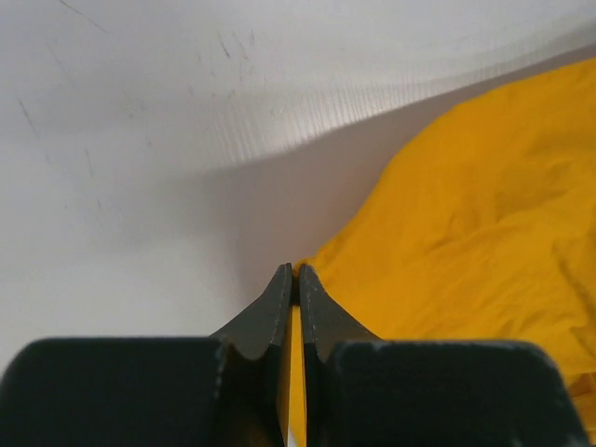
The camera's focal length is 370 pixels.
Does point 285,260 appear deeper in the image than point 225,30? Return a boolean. True
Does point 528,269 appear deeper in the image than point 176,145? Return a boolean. True
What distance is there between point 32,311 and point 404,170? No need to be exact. 0.33 m
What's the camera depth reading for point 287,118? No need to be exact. 0.27 m
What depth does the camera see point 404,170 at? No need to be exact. 0.29 m
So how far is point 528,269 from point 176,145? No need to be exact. 0.32 m
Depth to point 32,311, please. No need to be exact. 0.30 m
